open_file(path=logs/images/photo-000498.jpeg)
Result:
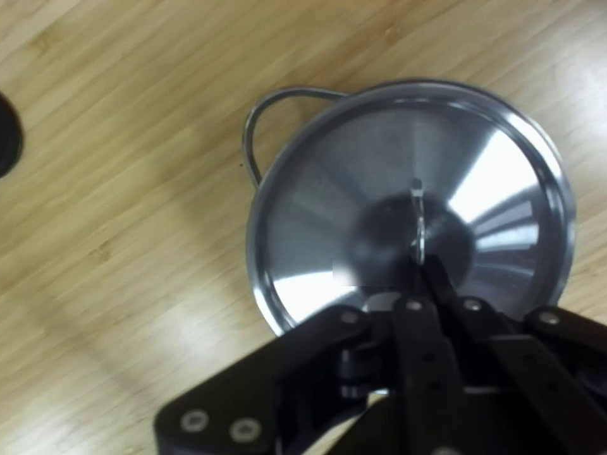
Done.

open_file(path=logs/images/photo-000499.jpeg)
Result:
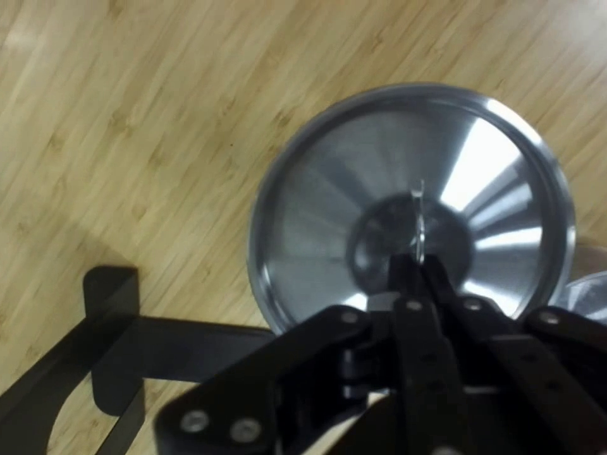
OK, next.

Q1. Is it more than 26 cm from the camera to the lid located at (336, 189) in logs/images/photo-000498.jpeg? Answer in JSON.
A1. {"result": false}

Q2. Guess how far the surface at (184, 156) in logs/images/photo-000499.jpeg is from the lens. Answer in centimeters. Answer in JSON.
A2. {"result_cm": 28.8}

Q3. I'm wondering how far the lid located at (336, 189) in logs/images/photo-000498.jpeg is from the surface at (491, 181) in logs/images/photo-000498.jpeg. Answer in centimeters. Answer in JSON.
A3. {"result_cm": 5.6}

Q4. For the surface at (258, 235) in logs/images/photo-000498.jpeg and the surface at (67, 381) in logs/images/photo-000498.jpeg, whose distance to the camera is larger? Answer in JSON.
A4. {"result": "surface at (67, 381) in logs/images/photo-000498.jpeg"}

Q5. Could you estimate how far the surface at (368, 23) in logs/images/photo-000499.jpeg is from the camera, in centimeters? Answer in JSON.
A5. {"result_cm": 25.3}

